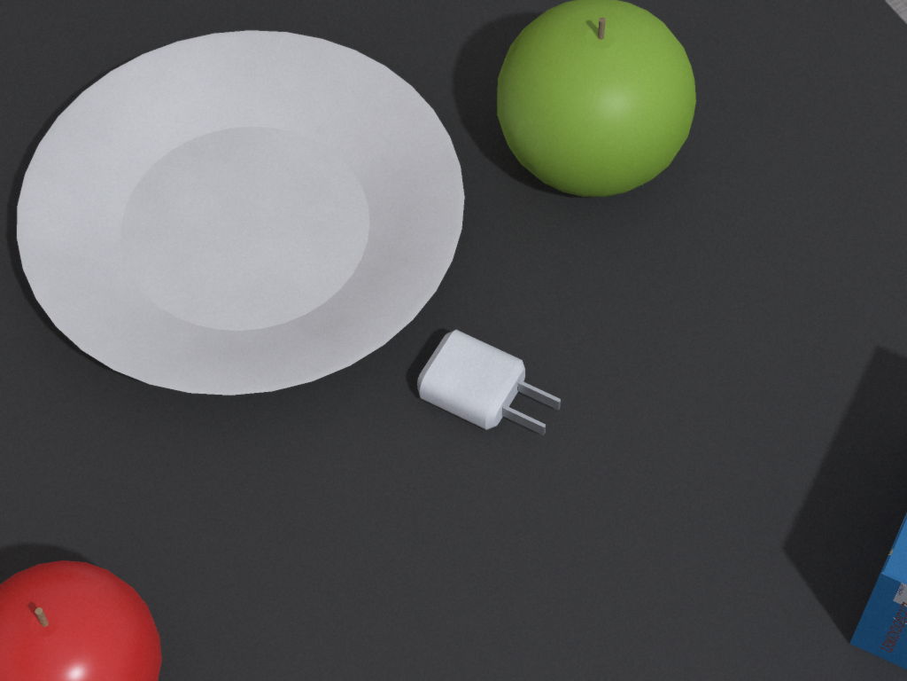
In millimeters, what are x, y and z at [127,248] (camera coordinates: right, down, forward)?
(-135, -38, 774)

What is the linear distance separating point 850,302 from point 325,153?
0.229 m

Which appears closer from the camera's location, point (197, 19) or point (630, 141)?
point (630, 141)

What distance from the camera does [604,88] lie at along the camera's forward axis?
731 mm

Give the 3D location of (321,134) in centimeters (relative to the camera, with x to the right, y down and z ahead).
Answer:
(-5.6, -8.8, 80.2)

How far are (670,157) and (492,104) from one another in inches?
3.80

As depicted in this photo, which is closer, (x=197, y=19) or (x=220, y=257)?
(x=220, y=257)

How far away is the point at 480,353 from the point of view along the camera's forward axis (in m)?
0.731

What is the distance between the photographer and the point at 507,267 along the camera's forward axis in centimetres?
77.2

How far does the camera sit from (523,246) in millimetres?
777

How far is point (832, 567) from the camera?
70.0 cm

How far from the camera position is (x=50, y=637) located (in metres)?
0.621

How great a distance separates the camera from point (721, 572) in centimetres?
69.9

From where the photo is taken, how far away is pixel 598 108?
73.2cm

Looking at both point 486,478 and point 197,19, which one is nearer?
point 486,478

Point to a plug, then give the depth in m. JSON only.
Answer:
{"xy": [478, 382], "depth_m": 0.724}

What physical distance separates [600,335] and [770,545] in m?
0.111

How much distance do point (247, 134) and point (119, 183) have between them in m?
0.059
